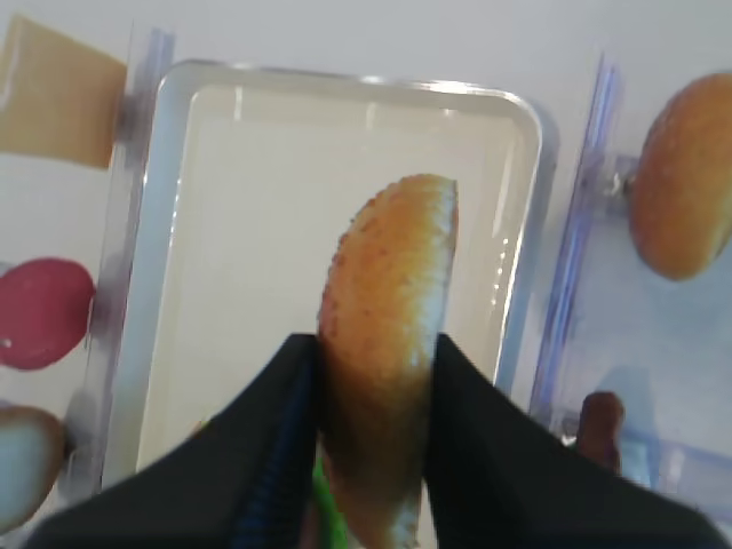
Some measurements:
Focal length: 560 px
i need the depth for the tray at (520, 245)
Answer in cm. Reply in plain English.
By my estimate, the tray at (520, 245) is 31.8 centimeters from the camera.
Tell me if pixel (674, 196) is beyond 10 centimeters from the camera.
yes
Is pixel (40, 53) at less than 80 centimeters from the camera?
yes
From where this photo was taken, how far away is pixel (413, 60)? Answer in cm. Reply in plain English.
Measured from the camera, pixel (413, 60) is 34.5 centimeters away.
